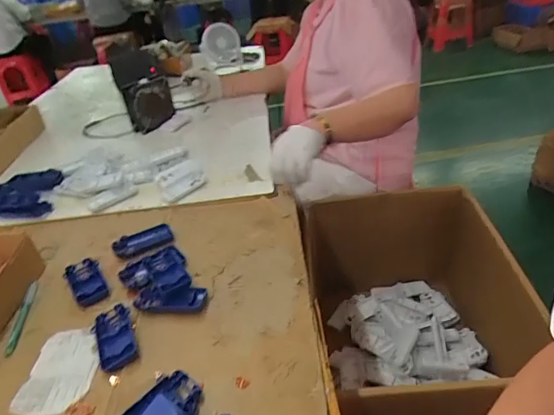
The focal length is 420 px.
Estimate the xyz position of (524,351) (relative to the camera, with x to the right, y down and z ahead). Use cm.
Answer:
(50.0, 29.1, 82.3)

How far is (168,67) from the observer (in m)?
1.508

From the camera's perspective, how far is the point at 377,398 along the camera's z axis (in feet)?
1.821

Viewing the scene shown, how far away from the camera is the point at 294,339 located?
507mm

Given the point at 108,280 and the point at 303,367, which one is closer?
the point at 303,367

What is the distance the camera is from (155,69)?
1.318 metres

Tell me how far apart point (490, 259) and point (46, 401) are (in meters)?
0.813

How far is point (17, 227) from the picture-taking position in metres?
0.755

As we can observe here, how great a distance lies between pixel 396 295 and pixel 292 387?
61.7cm

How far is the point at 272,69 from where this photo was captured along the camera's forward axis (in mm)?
1088

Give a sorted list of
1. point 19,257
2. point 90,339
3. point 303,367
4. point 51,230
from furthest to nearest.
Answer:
point 51,230 > point 19,257 > point 90,339 > point 303,367

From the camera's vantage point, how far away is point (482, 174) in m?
1.781

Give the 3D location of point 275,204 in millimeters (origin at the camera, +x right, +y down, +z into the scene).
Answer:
(-2, -5, 735)

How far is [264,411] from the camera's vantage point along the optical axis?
0.434 m

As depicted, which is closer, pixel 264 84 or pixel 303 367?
pixel 303 367

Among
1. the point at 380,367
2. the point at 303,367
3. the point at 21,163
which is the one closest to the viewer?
the point at 303,367

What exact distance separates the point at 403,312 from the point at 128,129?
819 mm

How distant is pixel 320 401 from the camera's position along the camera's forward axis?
1.444 feet

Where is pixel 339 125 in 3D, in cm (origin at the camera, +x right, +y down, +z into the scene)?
(11.4, -14.8, 74.5)

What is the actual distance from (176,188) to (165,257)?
8.04 inches

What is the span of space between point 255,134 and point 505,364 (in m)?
0.707

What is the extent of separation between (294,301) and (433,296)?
55.9 cm
